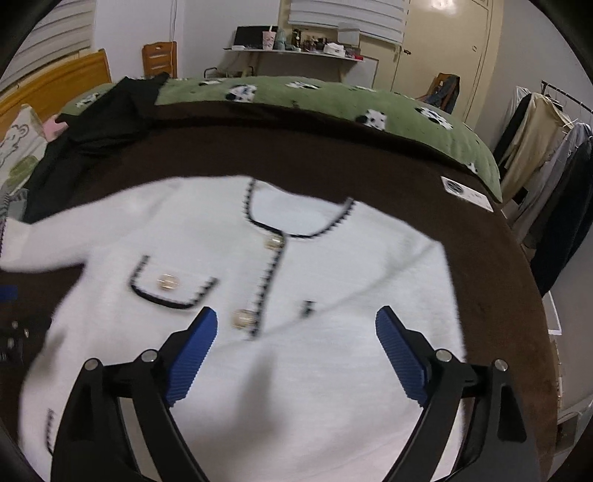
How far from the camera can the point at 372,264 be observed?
274 mm

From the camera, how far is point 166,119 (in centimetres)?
54.5

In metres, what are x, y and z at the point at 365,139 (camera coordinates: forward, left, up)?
(0.547, -0.187, 0.286)

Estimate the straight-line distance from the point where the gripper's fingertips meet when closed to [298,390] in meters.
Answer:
0.096

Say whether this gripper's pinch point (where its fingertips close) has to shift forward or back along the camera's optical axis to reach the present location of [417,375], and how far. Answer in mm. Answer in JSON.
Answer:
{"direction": "back", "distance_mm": 65}

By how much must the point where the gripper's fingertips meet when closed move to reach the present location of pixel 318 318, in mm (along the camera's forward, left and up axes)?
(89, -21, -34)

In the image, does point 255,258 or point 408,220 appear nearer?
point 255,258

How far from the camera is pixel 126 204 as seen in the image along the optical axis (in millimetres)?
301

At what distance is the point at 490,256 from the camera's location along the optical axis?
32.0cm

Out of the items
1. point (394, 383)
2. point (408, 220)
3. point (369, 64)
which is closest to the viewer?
point (394, 383)

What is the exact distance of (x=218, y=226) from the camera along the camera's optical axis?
29.4cm

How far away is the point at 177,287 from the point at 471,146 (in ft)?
2.687

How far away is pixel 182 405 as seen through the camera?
0.142m

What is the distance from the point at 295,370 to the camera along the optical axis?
7.16 inches

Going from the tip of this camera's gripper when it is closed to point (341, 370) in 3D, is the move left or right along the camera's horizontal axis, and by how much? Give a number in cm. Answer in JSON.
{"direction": "right", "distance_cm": 4.0}

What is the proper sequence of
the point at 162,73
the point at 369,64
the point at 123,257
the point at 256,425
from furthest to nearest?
the point at 369,64 → the point at 162,73 → the point at 123,257 → the point at 256,425

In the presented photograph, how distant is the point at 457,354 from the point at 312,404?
156 mm

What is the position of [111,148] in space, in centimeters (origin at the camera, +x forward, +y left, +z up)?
(45.0, 53.3, 28.2)

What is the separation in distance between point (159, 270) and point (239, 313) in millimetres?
112

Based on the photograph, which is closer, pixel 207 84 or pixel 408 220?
pixel 408 220

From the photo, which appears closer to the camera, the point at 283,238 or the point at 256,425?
the point at 256,425

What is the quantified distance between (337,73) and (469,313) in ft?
6.345

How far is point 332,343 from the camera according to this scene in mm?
200

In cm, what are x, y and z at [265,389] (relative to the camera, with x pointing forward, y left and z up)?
(16.7, 2.6, -12.1)

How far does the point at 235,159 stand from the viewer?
0.439m

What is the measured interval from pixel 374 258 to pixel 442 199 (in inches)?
11.59

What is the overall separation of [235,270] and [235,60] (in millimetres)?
2004
